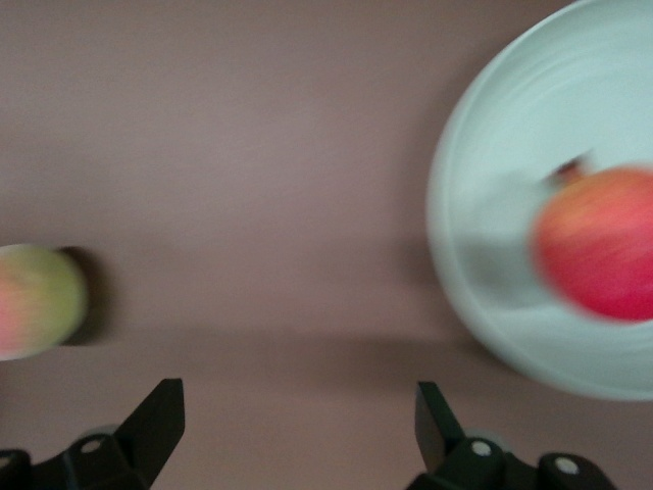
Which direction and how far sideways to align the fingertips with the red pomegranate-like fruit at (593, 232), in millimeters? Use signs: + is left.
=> -109
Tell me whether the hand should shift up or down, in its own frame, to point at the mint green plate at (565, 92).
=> up
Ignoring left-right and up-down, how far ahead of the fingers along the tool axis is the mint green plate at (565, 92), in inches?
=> 3.5
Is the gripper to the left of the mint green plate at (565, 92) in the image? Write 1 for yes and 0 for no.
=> 1
